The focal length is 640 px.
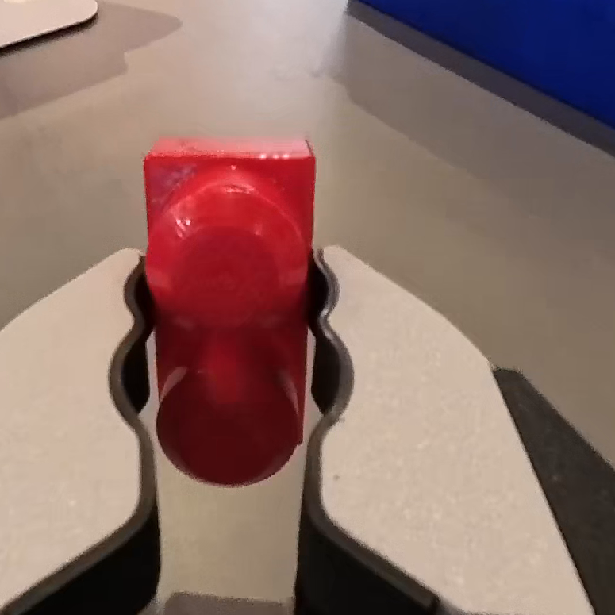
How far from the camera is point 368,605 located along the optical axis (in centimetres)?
7.0

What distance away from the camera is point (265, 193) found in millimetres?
108

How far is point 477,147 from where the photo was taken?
0.367m

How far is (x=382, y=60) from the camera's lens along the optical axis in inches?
16.64

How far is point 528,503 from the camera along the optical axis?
77 mm
